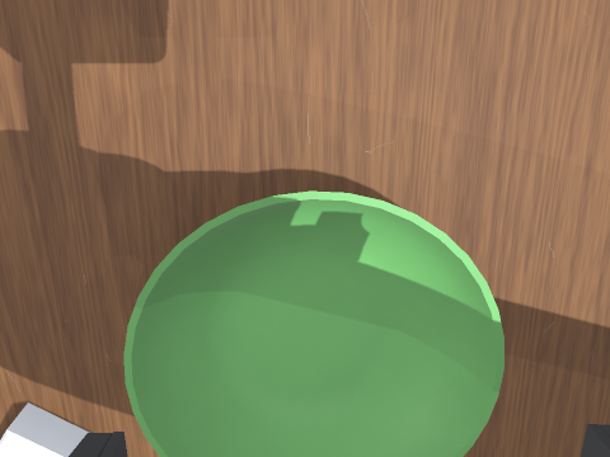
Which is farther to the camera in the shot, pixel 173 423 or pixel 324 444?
pixel 324 444

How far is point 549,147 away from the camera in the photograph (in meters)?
0.21

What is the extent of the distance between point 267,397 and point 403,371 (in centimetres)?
6.7

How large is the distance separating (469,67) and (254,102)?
3.47 inches

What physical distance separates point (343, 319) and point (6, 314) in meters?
0.15

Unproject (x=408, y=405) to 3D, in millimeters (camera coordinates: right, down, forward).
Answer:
(49, 83, 232)

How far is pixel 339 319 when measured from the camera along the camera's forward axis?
228 millimetres

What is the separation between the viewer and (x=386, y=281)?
221mm

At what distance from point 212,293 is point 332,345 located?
6.2 centimetres

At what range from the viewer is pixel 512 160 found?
8.33 inches

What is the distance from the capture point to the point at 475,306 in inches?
7.84

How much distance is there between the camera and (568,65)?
200mm

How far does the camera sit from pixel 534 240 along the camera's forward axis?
223 millimetres

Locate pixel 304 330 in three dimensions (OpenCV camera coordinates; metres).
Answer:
(0.000, 0.048, 0.229)

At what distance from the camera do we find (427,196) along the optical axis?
0.21 meters

